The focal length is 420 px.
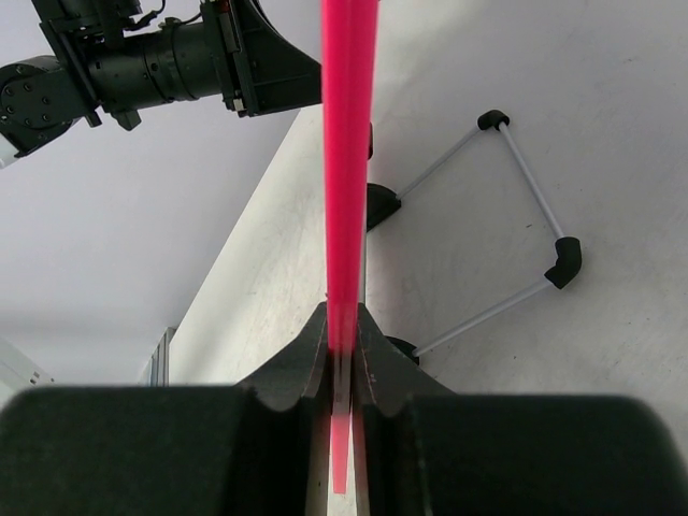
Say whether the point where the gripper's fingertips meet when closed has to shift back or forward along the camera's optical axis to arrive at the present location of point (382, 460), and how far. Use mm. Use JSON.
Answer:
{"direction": "back", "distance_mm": 98}

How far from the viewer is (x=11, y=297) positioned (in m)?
0.739

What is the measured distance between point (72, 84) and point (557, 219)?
0.359m

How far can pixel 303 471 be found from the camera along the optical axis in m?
0.058

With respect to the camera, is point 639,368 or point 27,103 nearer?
point 639,368

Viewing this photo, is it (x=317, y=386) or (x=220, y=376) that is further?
(x=220, y=376)

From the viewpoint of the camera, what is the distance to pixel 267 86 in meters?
0.339

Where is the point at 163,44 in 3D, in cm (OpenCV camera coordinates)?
(-14.3, -17.3, 32.7)

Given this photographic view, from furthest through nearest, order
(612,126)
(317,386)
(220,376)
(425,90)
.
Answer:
(220,376) → (425,90) → (612,126) → (317,386)

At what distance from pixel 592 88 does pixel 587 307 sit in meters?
0.137

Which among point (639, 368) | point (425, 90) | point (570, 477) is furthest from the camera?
point (425, 90)

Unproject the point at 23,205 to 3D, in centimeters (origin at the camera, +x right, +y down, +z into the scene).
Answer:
(-53.8, -9.7, 69.3)

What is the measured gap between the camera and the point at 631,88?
22.4 cm

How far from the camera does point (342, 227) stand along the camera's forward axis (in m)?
0.075

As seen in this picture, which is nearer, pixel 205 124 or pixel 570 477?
pixel 570 477

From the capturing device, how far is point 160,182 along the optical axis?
0.752m

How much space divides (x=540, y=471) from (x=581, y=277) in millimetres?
200

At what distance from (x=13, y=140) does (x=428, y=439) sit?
420mm

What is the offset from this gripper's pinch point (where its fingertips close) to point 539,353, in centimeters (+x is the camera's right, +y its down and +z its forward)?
(9.6, 2.6, 5.4)

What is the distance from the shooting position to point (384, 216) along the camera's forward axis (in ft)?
1.203

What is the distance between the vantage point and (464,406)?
34 millimetres

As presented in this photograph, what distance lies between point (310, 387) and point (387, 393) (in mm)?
15

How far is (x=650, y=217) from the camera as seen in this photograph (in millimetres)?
188

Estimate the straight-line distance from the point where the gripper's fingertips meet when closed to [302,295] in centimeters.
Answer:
28.8

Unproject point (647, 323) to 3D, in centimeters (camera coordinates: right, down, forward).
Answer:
(12.5, 2.4, 17.1)

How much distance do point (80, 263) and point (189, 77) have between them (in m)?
0.571

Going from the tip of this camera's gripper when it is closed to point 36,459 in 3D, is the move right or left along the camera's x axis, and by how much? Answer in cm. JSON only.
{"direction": "left", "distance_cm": 2.2}
